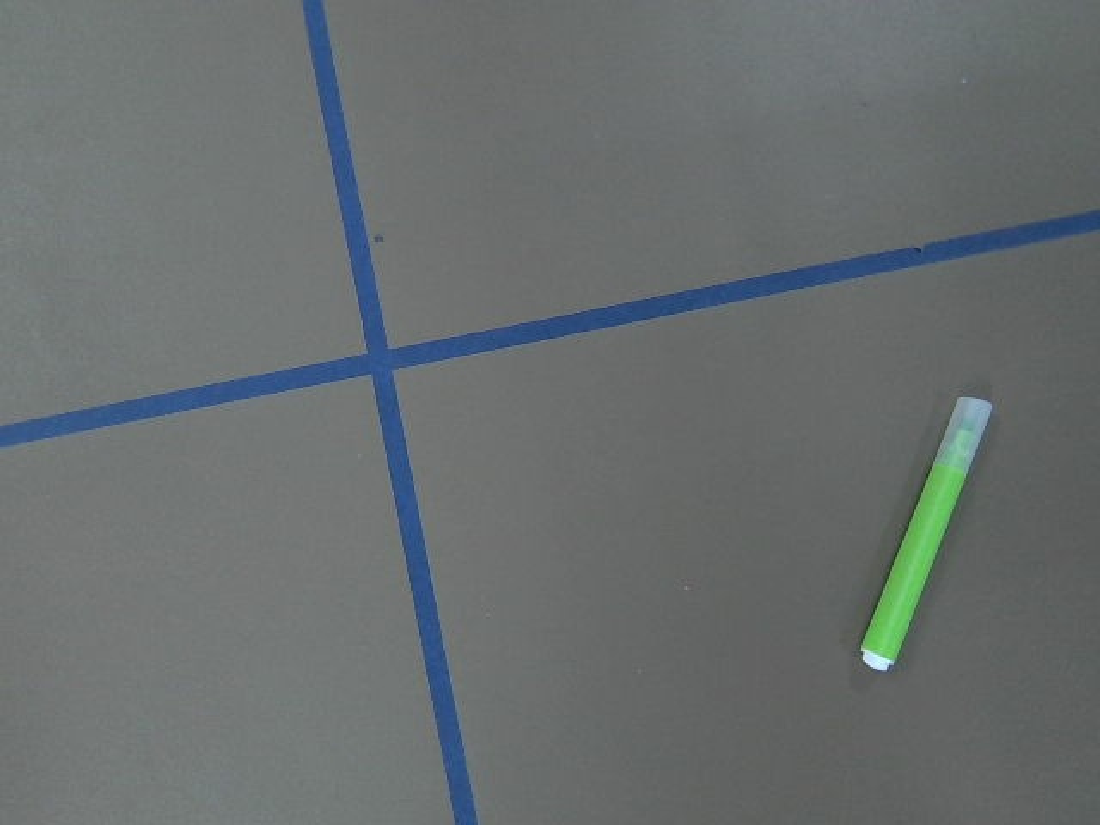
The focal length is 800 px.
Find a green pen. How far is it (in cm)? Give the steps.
Position in the image: (925, 535)
Endpoints: (873, 667), (977, 397)
Span in the image = √((977 - 873)² + (667 - 397)²) = 289 px
Physical span ≈ 13.5 cm
Distance from the camera = focal length · physical span / span in the image = 800 · 13.5 / 289 = 37.4 cm
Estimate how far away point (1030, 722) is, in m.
0.38
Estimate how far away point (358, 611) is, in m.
0.37
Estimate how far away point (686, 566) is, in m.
0.38
